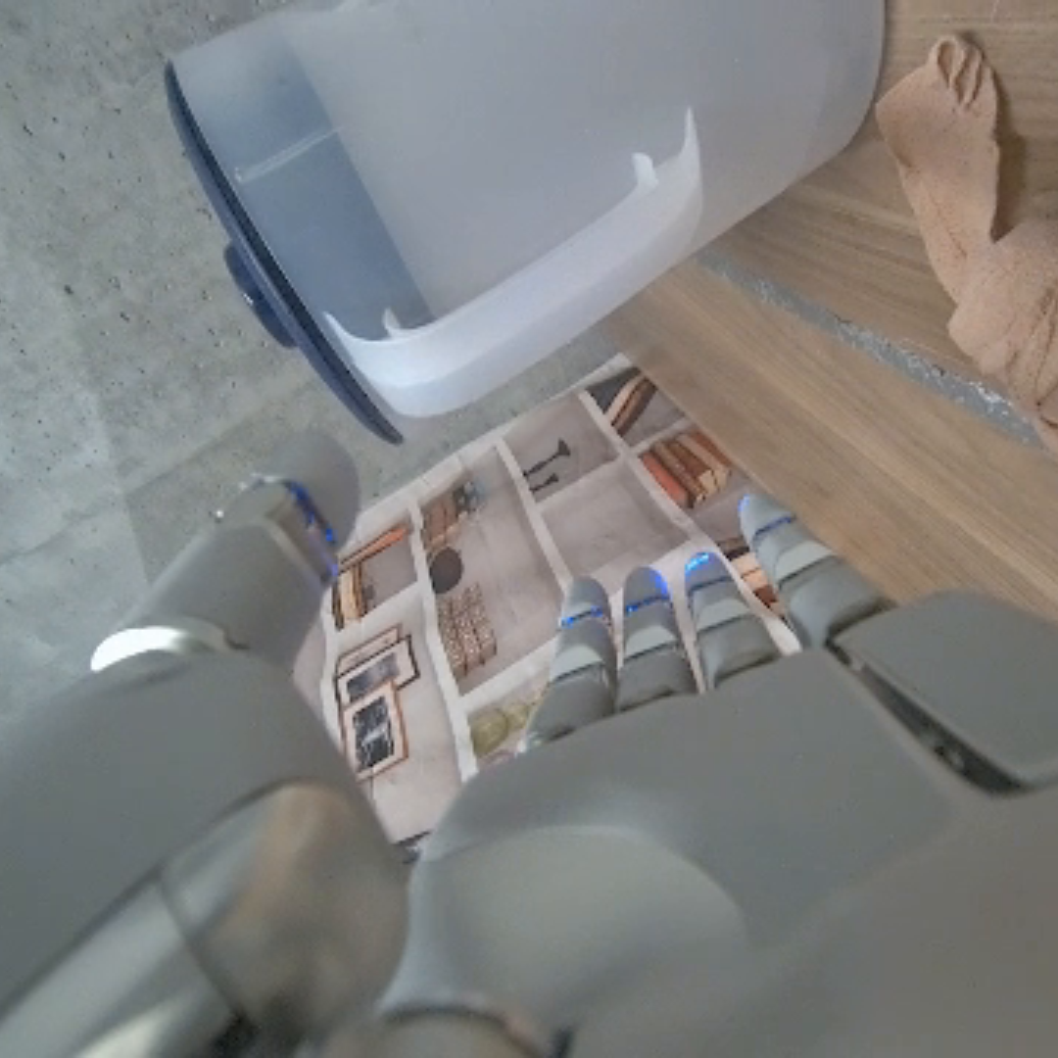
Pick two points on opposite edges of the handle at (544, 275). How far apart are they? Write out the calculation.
True span ~ 13.8 cm
Edge pixels: (364, 378), (702, 186)
Span in the image = sqrt((702 - 364)**2 + (378 - 186)**2) = 389 px
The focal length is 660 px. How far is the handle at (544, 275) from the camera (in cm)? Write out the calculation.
Depth = focal length * true span / span in the image = 660 * 13.8 / 389 = 23.4 cm
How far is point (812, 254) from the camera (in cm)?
41.6
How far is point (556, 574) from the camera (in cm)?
77.8
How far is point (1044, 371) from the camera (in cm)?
21.9
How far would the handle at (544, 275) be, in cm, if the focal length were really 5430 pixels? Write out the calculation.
Depth = focal length * true span / span in the image = 5430 * 13.8 / 389 = 192.6 cm
